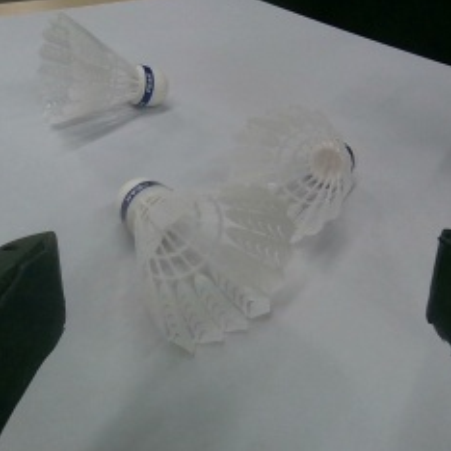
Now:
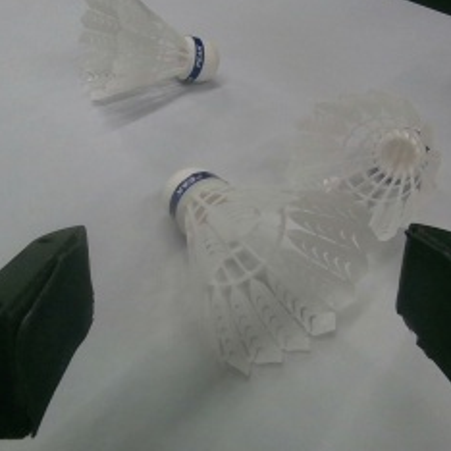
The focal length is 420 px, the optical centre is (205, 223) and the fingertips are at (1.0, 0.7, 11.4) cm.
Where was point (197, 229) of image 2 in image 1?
[143, 228]
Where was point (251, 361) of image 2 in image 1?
[196, 342]
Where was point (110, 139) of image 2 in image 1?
[68, 159]
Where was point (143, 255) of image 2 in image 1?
[98, 258]
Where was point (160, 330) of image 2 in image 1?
[114, 320]
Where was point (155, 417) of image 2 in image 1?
[109, 392]
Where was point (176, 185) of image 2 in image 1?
[125, 194]
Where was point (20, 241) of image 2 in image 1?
out of view
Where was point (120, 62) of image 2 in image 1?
[76, 90]
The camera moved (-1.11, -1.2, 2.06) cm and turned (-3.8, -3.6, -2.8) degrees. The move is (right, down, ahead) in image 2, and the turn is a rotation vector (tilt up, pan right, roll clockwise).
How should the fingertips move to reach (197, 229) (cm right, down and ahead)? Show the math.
Match in image 1: (143, 228)
Lens distortion: small
Corrected for the turn = (143, 228) rotated by (3.8, 3.6, 2.8) degrees = (170, 198)
Parallax in y = 198 - 229 = -31 px
Pixels from centre = 198 - 223 = -25 px
Depth = (focal length * move down - pixels from centre * move ahead) / parallax = (420 * (-1.2) - (-25) * 2.06) / (-31) = (-504 - (-51.5)) / (-31) = -452.5 / (-31) = 14.6 cm
Right of the camera = (x - centre x) * depth / focal length = (197 - 205) * 14.6 / 420 = -0.3 cm
Down from the camera = (y - centre y) * depth / focal length = (229 - 223) * 14.6 / 420 = 0.2 cm
Offset = (right, down, depth) - fingertips = (-0.3, 0.2, 14.6) - (1.0, 0.7, 11.4) = (-1.3, -0.5, 3.2) cm
Between the fingers? no
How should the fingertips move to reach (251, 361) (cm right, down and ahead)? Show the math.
Match in image 1: (196, 342)
Lens distortion: small
Corrected for the turn = (196, 342) rotated by (3.8, 3.6, 2.8) degrees = (217, 313)
Parallax in y = 313 - 361 = -48 px
Pixels from centre = 313 - 223 = 90 px
Depth = (focal length * move down - pixels from centre * move ahead) / parallax = (420 * (-1.2) - 90 * 2.06) / (-48) = (-504 - 185.4) / (-48) = -689.4 / (-48) = 14.4 cm
Right of the camera = (x - centre x) * depth / focal length = (251 - 205) * 14.4 / 420 = 1.6 cm
Down from the camera = (y - centre y) * depth / focal length = (361 - 223) * 14.4 / 420 = 4.7 cm
Offset = (right, down, depth) - fingertips = (1.6, 4.7, 14.4) - (1.0, 0.7, 11.4) = (0.6, 4.0, 3.0) cm
Between the fingers? no
